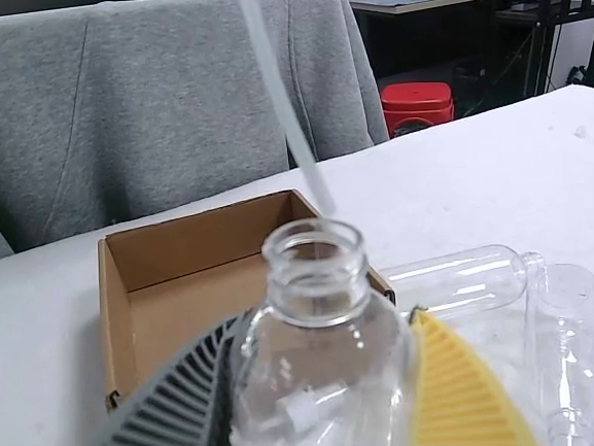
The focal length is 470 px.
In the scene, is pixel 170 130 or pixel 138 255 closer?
pixel 138 255

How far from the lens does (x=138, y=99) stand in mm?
475

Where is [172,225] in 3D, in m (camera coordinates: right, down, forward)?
(-0.096, 0.002, 0.361)

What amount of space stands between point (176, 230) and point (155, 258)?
0.090 feet

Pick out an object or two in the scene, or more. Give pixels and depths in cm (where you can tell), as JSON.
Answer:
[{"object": "clear bottle", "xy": [314, 380]}, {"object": "open cardboard box", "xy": [171, 267], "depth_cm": 37.3}]

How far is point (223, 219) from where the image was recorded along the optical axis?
0.375 meters

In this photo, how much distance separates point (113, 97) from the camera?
1.541 ft

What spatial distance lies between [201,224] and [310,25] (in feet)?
1.021

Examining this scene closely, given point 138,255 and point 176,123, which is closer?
point 138,255

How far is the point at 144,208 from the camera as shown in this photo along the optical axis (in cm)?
51.8

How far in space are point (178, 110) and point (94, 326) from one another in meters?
0.247

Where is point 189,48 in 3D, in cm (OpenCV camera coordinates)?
(-11.0, -17.8, 48.1)

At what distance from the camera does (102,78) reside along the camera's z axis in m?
0.461

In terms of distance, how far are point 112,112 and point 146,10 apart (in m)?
0.104

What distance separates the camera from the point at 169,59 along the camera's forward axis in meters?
0.476

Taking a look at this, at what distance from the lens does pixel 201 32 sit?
1.575ft

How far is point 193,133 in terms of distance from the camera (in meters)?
0.508
